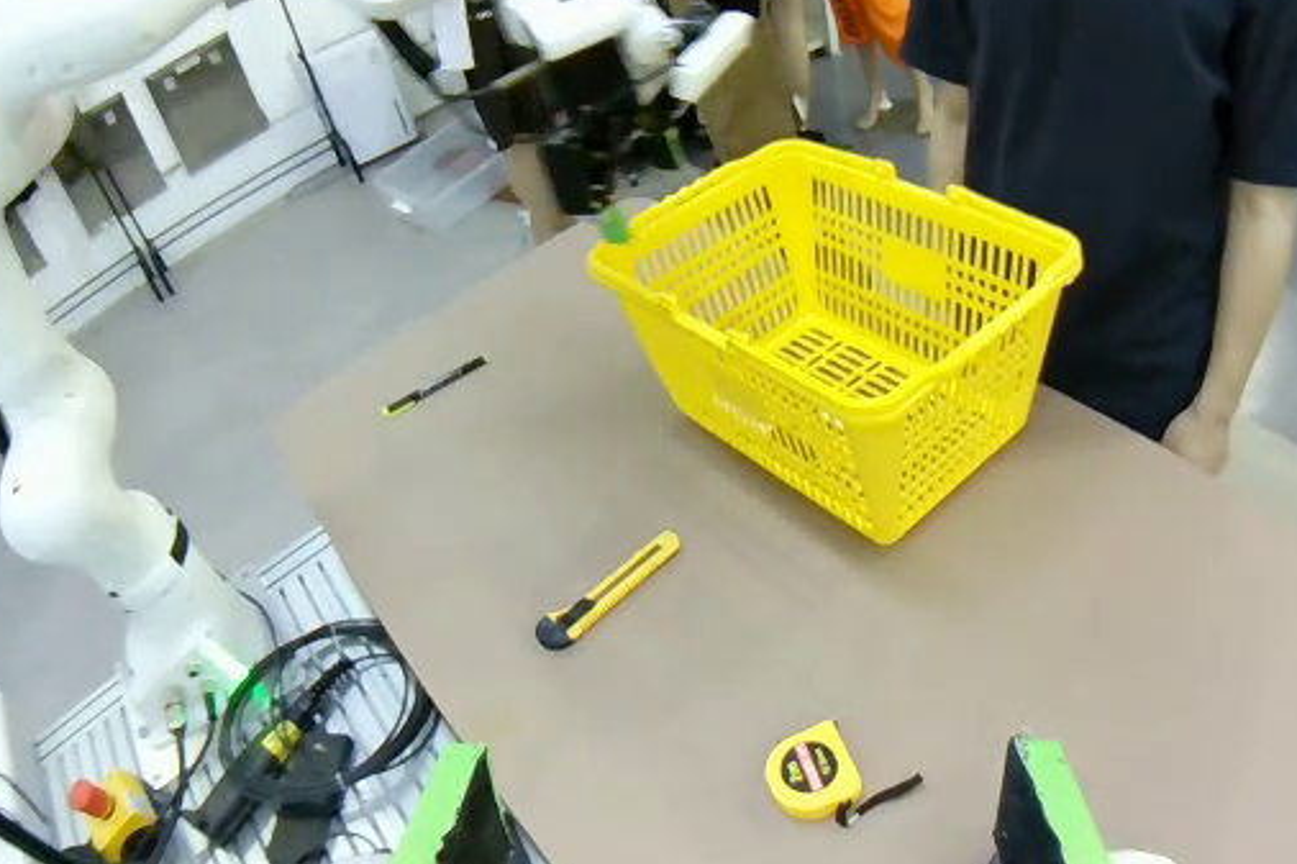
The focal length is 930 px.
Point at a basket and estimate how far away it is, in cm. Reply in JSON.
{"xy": [847, 319], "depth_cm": 93.0}
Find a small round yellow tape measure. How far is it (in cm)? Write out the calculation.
Location: (811, 775)
Edge pixels: (772, 796), (850, 757)
Size in pixels = sqrt((850 - 772)**2 + (796 - 757)**2) = 87 px
Physical size ~ 5.8 cm
Depth = focal length * physical size / size in pixels = 930 * 5.8 / 87 = 62.0 cm
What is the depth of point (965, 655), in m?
0.664
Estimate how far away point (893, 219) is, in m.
0.808
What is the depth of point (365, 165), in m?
3.960
